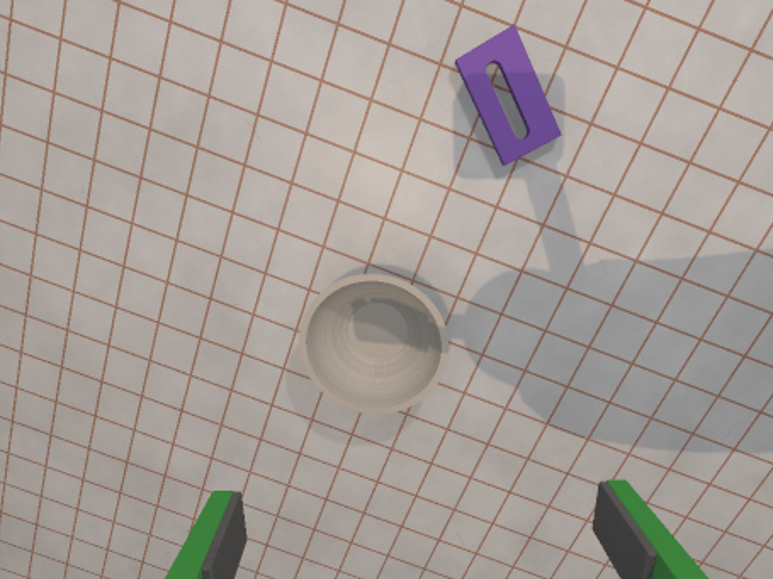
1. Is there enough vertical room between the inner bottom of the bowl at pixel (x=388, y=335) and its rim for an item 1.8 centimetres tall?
Yes
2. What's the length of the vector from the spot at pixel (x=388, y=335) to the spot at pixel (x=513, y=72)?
17.9 centimetres
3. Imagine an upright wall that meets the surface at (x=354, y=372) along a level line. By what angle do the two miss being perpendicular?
47 deg
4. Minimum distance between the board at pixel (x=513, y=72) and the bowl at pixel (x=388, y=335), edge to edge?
9.0 centimetres
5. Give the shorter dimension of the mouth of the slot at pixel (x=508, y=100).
0.9 centimetres
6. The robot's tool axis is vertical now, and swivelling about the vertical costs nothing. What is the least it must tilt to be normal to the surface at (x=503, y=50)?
0 deg
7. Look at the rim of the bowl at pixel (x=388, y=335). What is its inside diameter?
8.6 centimetres
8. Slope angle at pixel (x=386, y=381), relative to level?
48 deg
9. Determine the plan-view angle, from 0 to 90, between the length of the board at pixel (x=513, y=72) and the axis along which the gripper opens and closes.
62 deg
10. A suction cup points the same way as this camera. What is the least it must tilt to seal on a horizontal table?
16 deg
